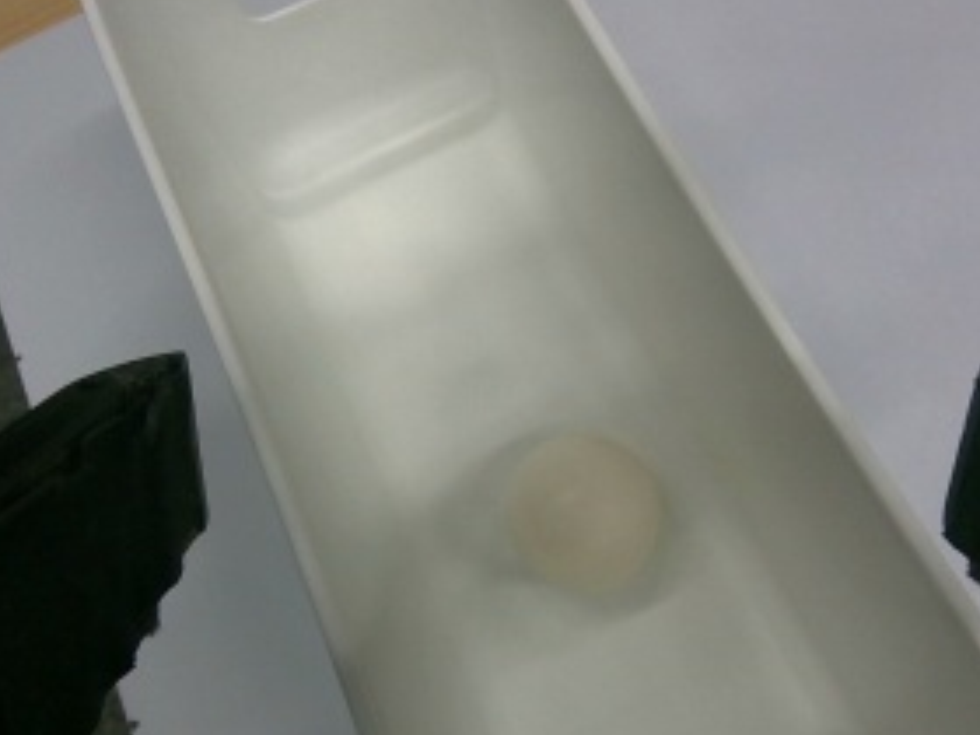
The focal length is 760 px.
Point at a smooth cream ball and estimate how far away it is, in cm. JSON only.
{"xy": [582, 502], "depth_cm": 21.8}
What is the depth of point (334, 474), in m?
0.226
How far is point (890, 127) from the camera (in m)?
0.243
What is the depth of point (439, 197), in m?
0.251
